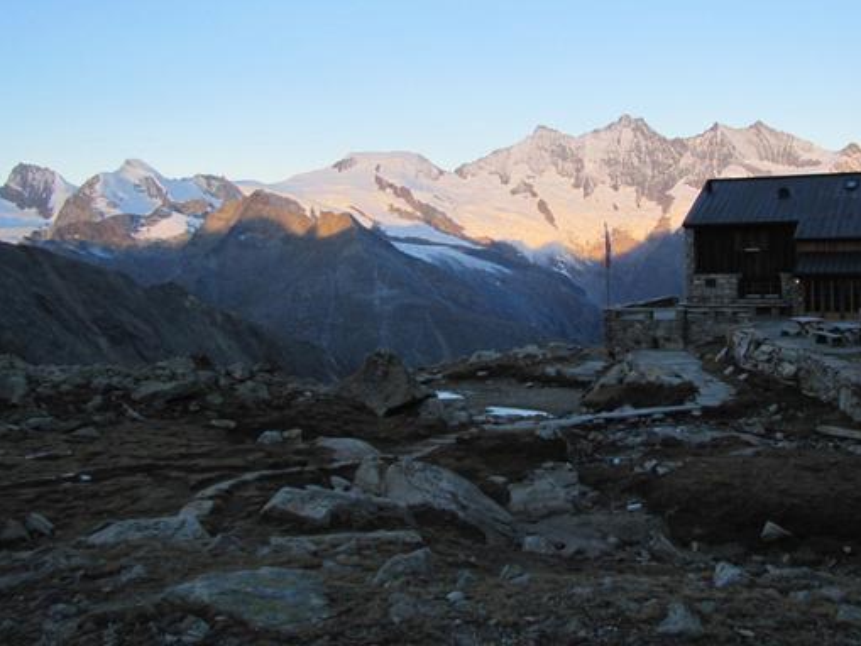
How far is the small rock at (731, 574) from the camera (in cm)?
892.2
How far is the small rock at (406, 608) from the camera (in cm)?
744.7
